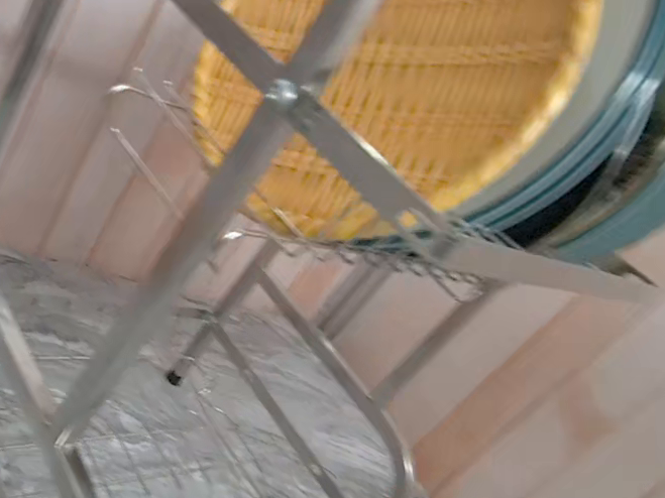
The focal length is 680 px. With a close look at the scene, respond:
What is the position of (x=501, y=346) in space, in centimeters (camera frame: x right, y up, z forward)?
(19.2, -11.8, 93.9)

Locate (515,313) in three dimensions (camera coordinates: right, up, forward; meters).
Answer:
(0.207, -0.079, 0.940)

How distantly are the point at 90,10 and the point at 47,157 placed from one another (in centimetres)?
14.3

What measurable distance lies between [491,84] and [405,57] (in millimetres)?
43

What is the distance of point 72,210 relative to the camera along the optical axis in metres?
0.703

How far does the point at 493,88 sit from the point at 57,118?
1.521 ft

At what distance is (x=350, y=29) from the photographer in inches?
9.36

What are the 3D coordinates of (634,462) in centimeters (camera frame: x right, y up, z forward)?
(29.8, -21.5, 82.9)

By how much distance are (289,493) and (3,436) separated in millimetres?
301

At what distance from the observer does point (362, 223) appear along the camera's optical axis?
1.017ft

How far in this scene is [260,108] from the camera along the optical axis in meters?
0.245

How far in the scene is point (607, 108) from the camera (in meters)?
0.319

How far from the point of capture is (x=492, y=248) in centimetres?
24.7

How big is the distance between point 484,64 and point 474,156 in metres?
0.039

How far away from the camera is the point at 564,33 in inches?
12.11

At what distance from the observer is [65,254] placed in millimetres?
730

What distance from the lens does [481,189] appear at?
320mm
